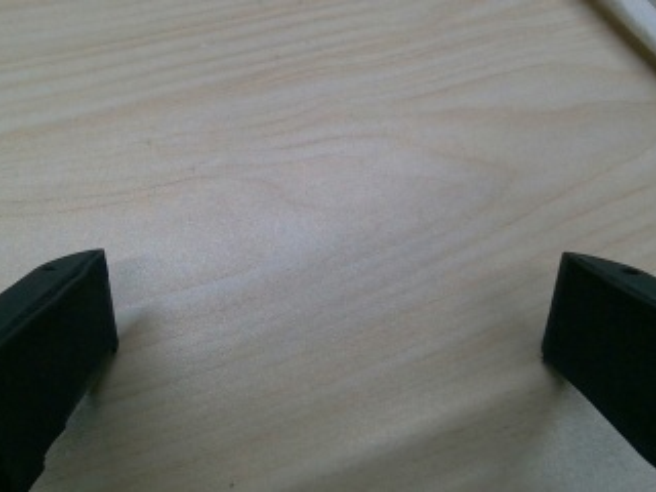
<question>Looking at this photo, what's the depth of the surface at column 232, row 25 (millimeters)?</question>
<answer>141 mm.</answer>
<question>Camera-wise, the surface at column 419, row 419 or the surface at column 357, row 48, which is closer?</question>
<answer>The surface at column 419, row 419.</answer>
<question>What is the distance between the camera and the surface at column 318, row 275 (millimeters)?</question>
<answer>107 mm.</answer>
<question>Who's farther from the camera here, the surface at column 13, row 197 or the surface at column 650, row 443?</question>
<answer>The surface at column 13, row 197.</answer>
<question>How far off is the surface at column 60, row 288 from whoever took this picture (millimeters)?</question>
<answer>70 mm.</answer>
